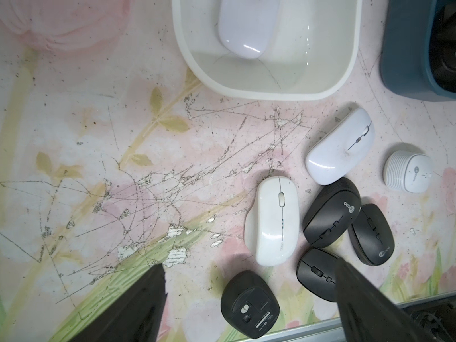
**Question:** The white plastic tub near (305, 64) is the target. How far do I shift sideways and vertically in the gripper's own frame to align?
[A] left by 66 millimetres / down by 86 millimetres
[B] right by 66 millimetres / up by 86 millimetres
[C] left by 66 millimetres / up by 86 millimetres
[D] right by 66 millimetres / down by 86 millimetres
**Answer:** B

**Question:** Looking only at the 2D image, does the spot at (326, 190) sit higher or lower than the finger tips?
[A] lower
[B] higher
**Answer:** B

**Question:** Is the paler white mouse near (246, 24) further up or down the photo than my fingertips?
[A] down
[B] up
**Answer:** B

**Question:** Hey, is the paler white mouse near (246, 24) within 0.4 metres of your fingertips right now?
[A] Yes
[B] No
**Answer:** A

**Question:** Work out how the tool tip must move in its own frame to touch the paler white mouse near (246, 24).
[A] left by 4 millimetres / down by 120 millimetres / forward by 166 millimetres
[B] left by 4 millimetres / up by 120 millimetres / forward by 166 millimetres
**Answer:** B

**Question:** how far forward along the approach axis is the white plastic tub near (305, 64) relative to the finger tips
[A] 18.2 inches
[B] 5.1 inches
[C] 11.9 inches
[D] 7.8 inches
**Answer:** D

